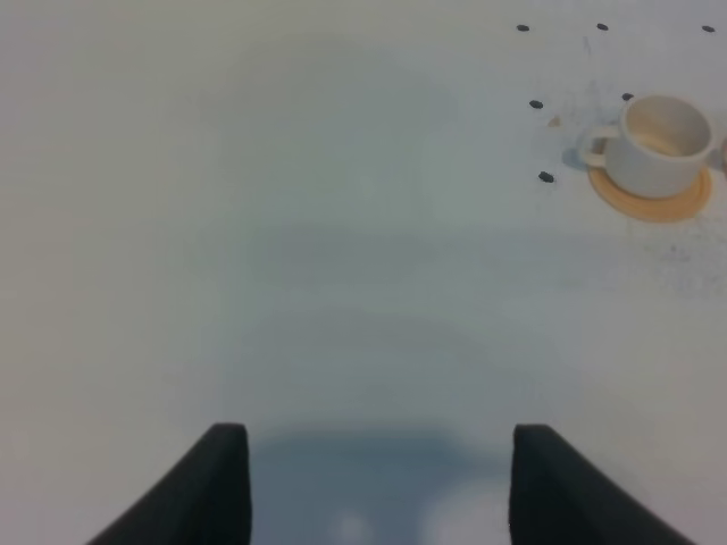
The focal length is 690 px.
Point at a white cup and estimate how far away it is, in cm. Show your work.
Pixel: (660, 142)
Edges: (621, 186), (681, 99)
Apparent span = √((681 - 621)² + (186 - 99)²) = 106 px
True span ≈ 6.0 cm
Distance = focal length × true span / apparent span = 690 × 6.0 / 106 = 39.1 cm
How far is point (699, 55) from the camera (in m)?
0.470
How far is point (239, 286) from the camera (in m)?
0.356
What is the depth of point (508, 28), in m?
0.487
